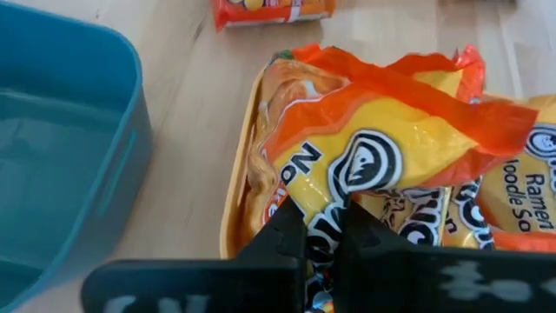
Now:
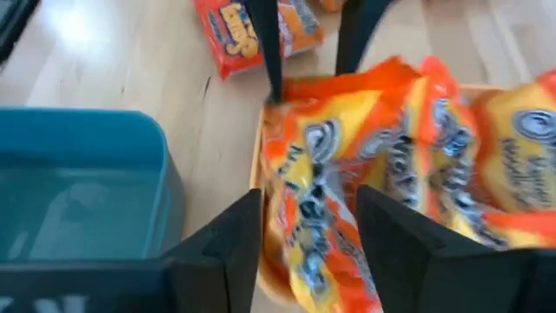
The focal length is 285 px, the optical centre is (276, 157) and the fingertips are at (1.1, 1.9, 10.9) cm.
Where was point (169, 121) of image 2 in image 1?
[149, 60]
